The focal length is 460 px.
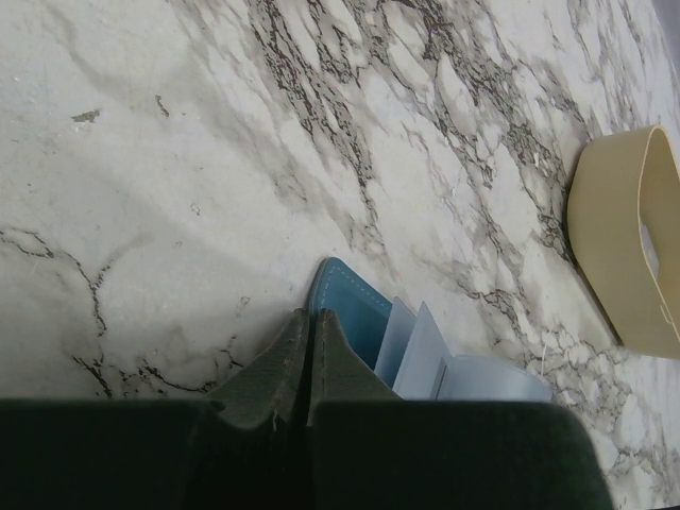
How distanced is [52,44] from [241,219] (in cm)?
6.3

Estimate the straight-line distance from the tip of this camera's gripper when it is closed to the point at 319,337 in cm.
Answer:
3.2

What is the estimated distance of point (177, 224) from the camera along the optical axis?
126 millimetres

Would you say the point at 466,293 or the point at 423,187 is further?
the point at 466,293

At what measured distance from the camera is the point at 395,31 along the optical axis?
0.621 ft

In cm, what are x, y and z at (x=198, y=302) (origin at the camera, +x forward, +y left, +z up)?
(12.9, 4.0, -1.3)

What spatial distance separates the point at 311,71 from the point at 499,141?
12.8 centimetres

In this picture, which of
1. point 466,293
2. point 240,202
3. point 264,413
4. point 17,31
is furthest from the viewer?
point 466,293

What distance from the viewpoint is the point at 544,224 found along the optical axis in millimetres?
279

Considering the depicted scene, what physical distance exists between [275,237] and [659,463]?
0.484 meters

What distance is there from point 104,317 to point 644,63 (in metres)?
0.505

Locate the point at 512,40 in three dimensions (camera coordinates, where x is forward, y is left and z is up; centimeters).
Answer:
(25.7, -9.6, 11.9)

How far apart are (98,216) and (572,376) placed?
299 mm

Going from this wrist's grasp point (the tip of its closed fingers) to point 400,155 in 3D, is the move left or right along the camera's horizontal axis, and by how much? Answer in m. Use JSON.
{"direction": "right", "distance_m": 0.033}

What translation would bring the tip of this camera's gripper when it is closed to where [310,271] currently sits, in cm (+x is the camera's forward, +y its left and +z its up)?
(0.8, 0.1, 1.5)

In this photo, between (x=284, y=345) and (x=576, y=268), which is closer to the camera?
(x=284, y=345)

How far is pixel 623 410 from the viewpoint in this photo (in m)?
0.371

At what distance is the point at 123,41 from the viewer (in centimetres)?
11.7

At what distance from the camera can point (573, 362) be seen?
0.305m

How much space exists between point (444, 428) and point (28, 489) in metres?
0.029

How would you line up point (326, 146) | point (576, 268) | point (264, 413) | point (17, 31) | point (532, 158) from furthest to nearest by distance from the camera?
point (576, 268) → point (532, 158) → point (326, 146) → point (17, 31) → point (264, 413)

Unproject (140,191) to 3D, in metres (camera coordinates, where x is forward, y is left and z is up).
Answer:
(0.119, 0.052, 0.016)

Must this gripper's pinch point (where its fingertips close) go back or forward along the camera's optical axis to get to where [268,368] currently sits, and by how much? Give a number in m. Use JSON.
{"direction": "back", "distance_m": 0.055}

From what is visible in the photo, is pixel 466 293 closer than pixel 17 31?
No

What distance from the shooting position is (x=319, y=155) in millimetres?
160

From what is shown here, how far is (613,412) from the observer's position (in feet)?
1.167

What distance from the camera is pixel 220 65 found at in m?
0.136
